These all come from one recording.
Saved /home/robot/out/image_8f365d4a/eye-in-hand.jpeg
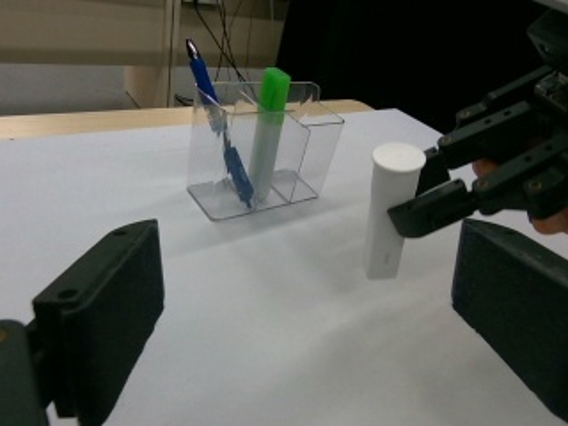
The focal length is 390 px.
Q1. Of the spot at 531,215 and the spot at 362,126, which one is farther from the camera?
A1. the spot at 362,126

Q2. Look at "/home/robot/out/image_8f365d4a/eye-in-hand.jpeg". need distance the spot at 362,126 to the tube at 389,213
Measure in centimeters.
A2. 41.9 cm

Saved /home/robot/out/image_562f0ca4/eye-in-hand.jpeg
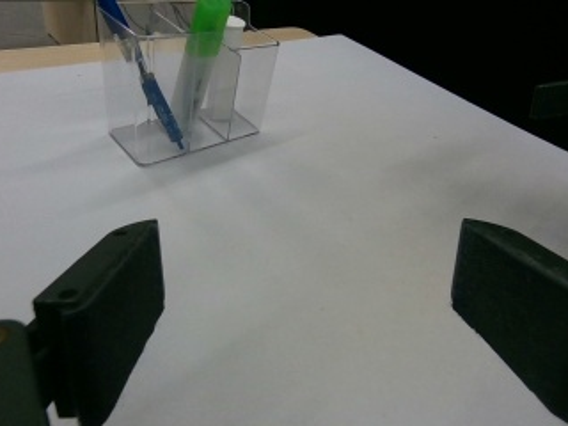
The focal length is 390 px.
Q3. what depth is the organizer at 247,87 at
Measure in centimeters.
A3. 32.2 cm

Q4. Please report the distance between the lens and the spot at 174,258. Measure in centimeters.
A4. 24.4 cm

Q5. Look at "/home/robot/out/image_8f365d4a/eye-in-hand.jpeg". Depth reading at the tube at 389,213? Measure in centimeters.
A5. 20.9 cm

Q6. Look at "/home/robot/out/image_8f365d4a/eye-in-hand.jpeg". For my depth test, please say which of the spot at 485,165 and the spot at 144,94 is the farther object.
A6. the spot at 144,94

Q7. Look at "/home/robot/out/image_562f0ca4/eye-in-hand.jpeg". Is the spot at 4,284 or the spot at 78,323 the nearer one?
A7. the spot at 78,323

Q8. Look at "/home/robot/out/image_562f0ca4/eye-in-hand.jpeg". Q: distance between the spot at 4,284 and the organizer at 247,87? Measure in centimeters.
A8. 22.1 cm

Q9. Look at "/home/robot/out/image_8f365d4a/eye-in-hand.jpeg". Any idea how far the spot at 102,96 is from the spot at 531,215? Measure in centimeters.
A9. 233.0 cm

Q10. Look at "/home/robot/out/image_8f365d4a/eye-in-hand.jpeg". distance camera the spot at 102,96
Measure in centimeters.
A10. 211.7 cm

